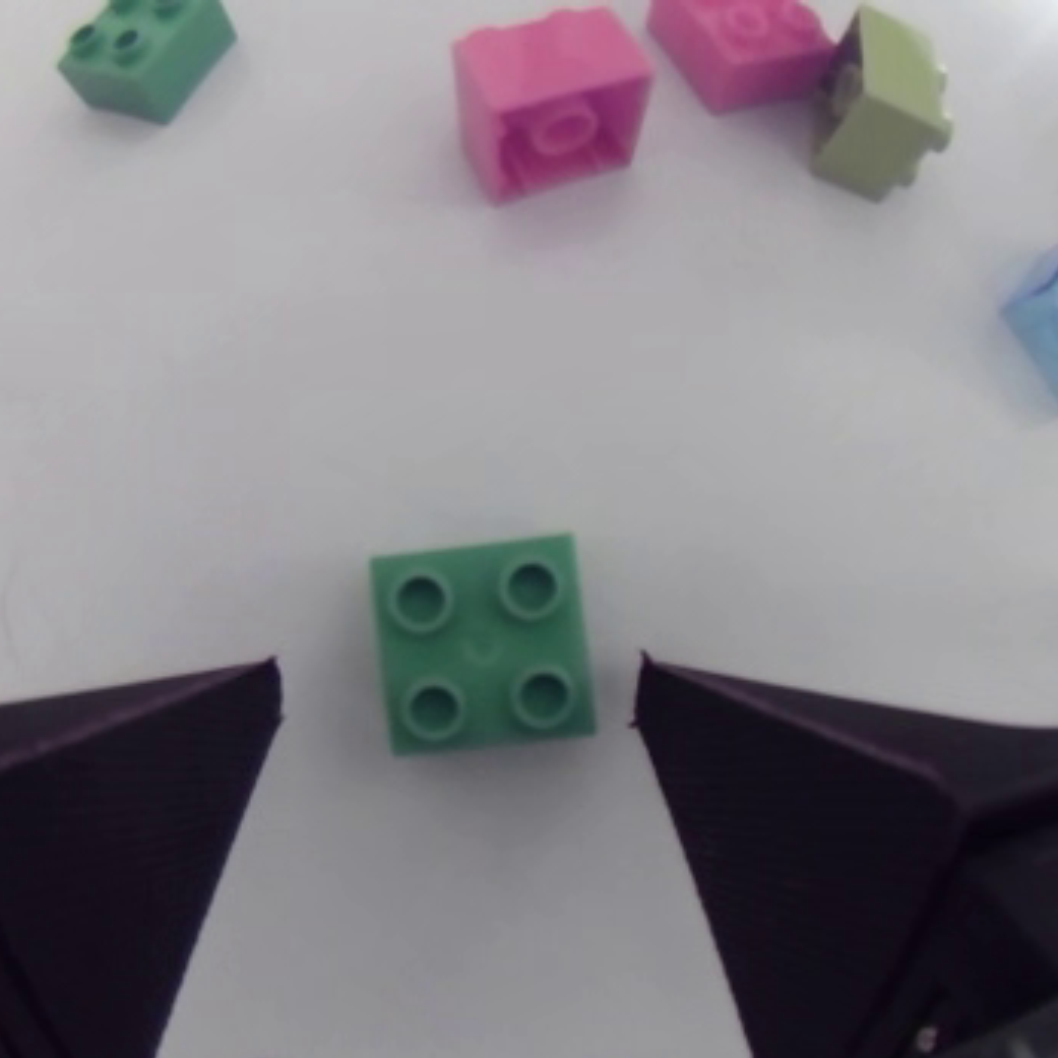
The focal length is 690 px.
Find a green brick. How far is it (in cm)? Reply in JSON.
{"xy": [480, 626], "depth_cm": 10.0}
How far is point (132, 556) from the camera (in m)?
0.126
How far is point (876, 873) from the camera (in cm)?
4.7
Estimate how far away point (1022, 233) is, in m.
0.124
